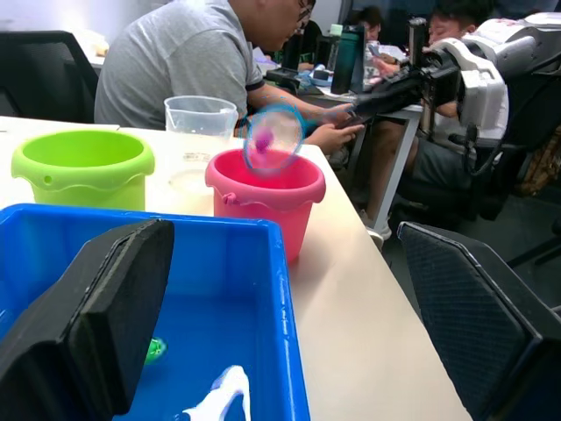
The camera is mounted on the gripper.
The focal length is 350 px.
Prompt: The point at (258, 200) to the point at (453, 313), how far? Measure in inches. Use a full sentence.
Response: Measured in 3D, the distance from the point at (258, 200) to the point at (453, 313) is 9.1 inches.

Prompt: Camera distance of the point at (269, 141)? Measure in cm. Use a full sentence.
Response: The point at (269, 141) appears at a camera distance of 36.2 centimetres.

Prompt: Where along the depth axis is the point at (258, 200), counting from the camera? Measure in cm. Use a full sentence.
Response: In camera coordinates, the point at (258, 200) has a depth of 29.5 centimetres.

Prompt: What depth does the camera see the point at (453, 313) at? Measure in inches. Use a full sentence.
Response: The estimated depth of the point at (453, 313) from the camera is 2.8 inches.

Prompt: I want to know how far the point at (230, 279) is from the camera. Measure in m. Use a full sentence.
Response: The range from the camera to the point at (230, 279) is 0.282 metres.

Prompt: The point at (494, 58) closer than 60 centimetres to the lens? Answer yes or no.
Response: Yes

